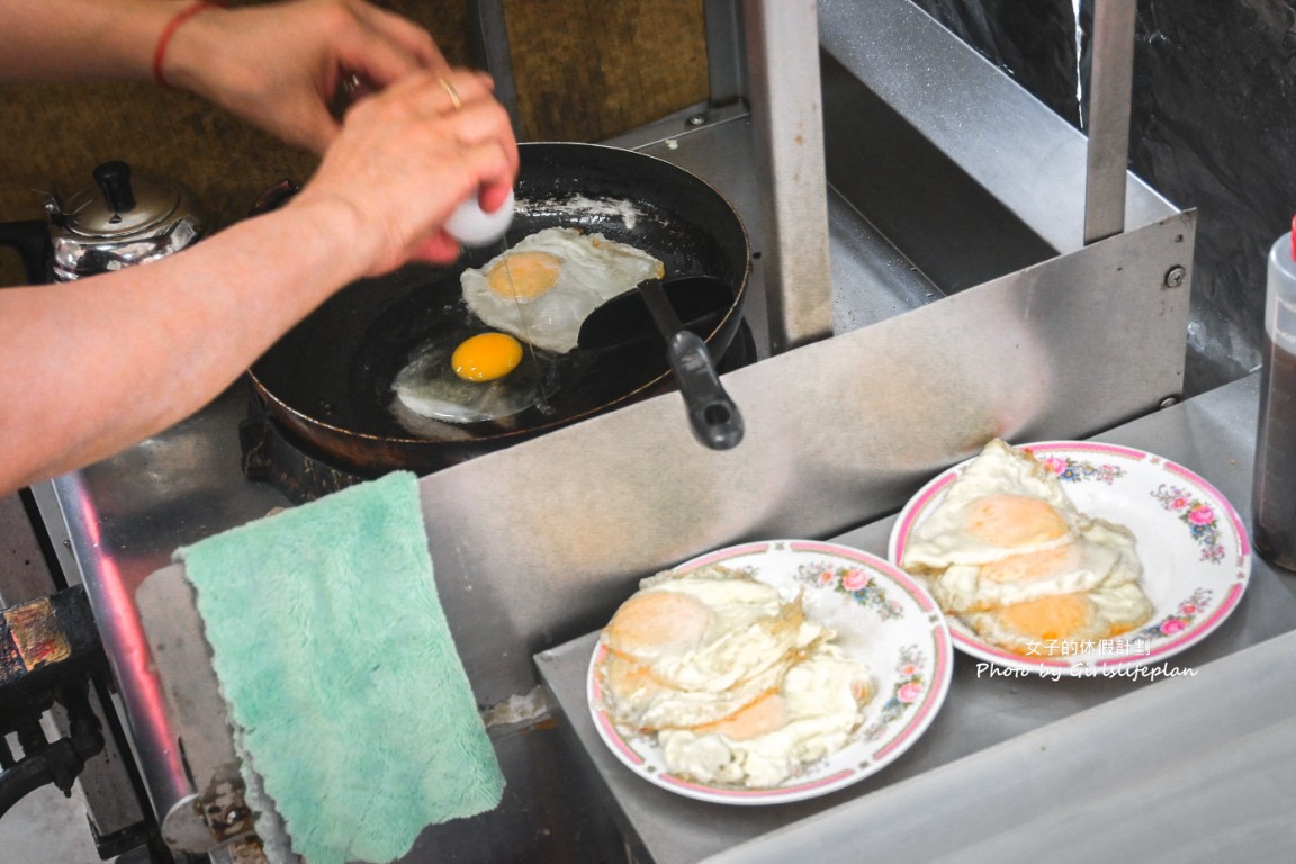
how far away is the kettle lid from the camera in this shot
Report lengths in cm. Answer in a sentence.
Along the camera's viewing axis, the kettle lid is 131.1 centimeters out.
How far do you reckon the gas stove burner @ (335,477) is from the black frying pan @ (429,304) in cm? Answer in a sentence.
The direct distance between the gas stove burner @ (335,477) and the black frying pan @ (429,304) works out to 19.1 centimeters.
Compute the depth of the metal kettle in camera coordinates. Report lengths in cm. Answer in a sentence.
The estimated depth of the metal kettle from the camera is 130.7 centimeters.
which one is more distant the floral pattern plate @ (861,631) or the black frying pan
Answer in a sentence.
Between the floral pattern plate @ (861,631) and the black frying pan, the greater distance from the camera belongs to the black frying pan.
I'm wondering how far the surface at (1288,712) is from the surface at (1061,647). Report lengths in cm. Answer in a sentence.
The 3D distance between the surface at (1061,647) and the surface at (1288,712) comes to 12.4 centimeters.
